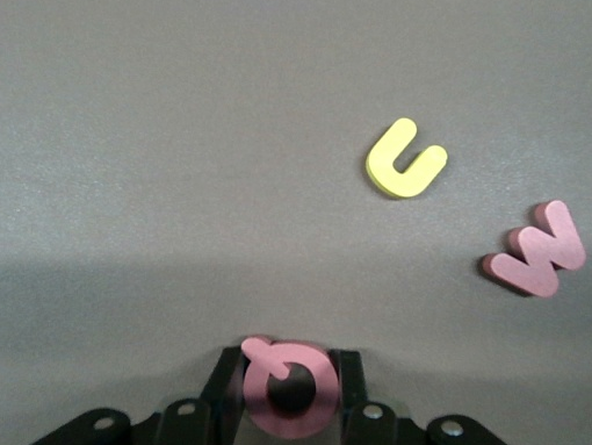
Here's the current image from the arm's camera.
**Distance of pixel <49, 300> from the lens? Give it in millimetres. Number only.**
160

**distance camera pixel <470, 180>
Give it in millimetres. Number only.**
161

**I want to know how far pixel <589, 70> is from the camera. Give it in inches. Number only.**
6.4

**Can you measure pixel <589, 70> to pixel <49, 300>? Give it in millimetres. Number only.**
214

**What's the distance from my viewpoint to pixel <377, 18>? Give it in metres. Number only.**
0.164

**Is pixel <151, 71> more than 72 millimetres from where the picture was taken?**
yes

